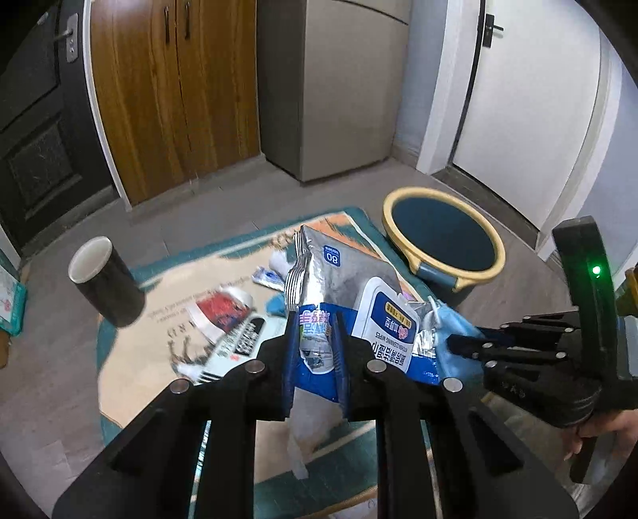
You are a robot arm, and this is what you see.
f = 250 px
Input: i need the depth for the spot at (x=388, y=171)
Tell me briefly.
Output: I'd say 110.1 cm.
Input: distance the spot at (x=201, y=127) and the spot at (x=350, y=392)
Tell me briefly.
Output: They're about 94.8 cm apart.
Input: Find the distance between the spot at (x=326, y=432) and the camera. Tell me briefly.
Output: Its depth is about 21.3 cm.
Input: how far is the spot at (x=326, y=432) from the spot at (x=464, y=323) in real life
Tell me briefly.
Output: Around 17.5 cm, point to point.
